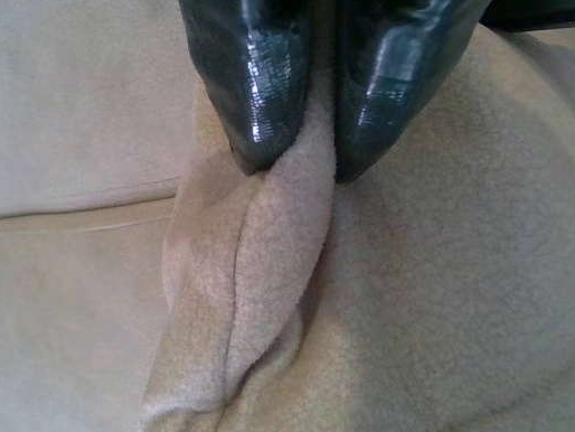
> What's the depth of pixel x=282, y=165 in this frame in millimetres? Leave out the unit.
75
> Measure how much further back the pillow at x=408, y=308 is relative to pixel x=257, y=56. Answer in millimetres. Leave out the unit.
35
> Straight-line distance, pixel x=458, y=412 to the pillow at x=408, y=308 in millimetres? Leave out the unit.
21
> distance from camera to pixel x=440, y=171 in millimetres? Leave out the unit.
94
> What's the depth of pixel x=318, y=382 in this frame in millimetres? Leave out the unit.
89
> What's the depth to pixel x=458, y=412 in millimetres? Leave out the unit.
89
